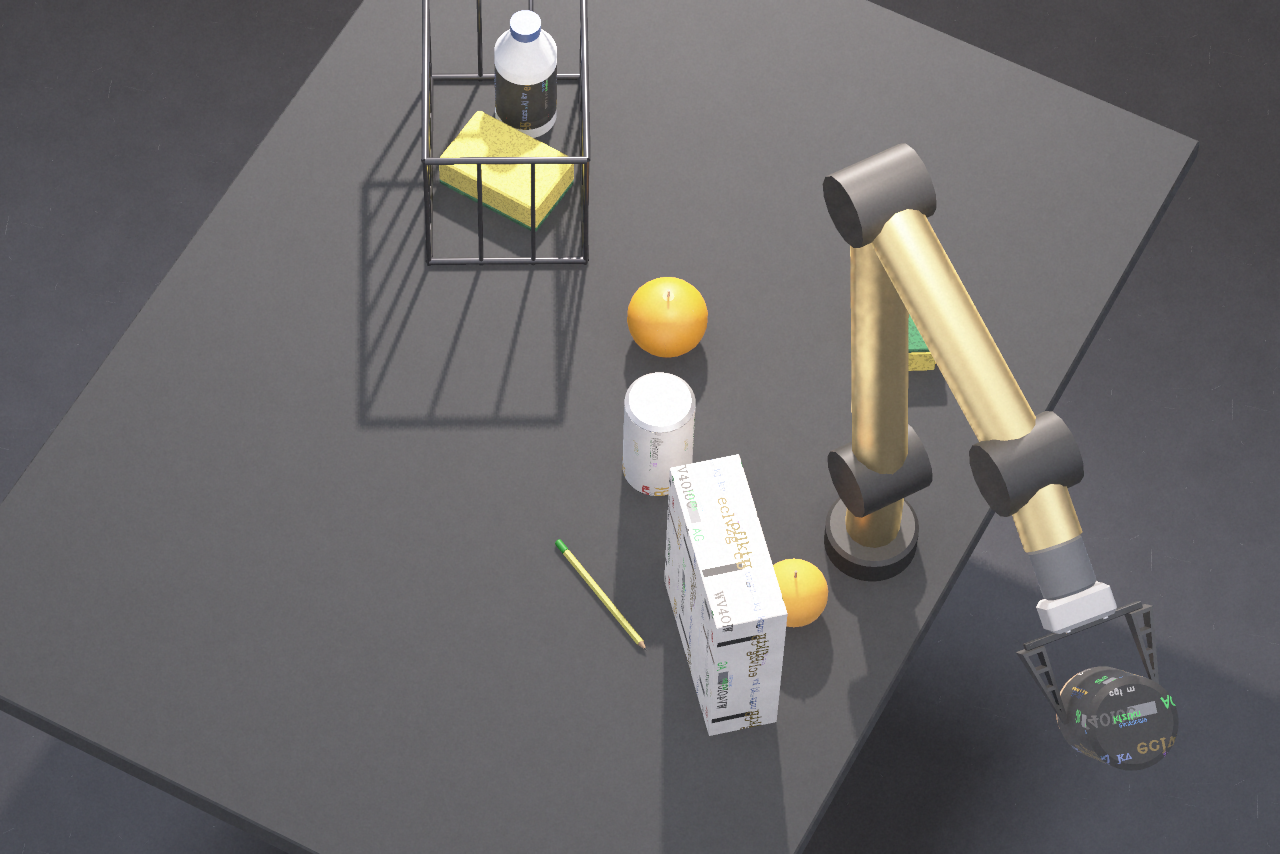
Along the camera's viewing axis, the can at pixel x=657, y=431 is 13 ft out.
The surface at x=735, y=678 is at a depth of 12 ft.
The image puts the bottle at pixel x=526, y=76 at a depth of 13 ft.
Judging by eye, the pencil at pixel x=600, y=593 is 13 ft from the camera.
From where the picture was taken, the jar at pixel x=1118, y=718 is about 11 ft away.
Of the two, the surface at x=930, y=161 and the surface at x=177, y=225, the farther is the surface at x=177, y=225.
